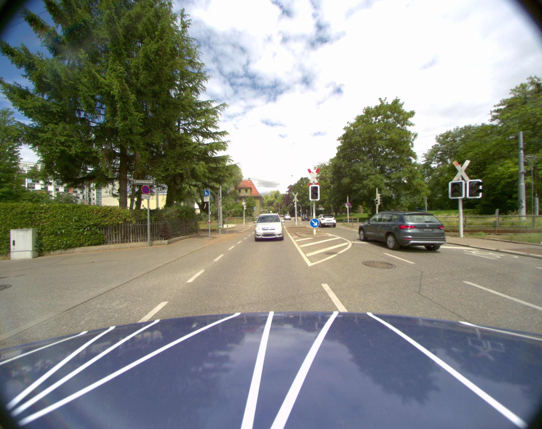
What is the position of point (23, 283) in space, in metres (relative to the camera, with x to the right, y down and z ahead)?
(-6.58, 1.78, 5.05)

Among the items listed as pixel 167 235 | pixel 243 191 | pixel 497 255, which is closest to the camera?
pixel 497 255

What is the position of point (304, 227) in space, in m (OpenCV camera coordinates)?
(3.87, 1.24, 22.37)

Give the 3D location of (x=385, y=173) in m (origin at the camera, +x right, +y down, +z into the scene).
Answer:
(17.08, -6.49, 28.69)

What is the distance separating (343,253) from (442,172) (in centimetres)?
5993

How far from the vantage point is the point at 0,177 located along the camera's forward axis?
90.9 ft

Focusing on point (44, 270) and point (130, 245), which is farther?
point (130, 245)

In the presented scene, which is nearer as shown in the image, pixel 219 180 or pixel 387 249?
pixel 387 249

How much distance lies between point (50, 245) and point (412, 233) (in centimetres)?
1428

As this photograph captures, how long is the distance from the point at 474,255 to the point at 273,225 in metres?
8.49

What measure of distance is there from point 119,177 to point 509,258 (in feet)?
57.7

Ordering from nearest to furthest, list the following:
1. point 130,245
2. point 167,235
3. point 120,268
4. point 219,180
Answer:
1. point 120,268
2. point 130,245
3. point 167,235
4. point 219,180

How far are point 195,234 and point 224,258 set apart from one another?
7.01 m

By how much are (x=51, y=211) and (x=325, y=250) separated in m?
11.6

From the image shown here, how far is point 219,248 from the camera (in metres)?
9.64

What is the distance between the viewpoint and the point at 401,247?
712 centimetres

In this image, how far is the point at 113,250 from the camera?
28.9 ft

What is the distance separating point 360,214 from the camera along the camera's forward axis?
2186 inches

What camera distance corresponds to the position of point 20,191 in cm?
2988

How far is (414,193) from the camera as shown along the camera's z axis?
25.9 m

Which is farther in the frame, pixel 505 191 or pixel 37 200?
pixel 37 200

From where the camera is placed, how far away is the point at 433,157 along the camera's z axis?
5347 centimetres

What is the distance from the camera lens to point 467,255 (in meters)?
7.17
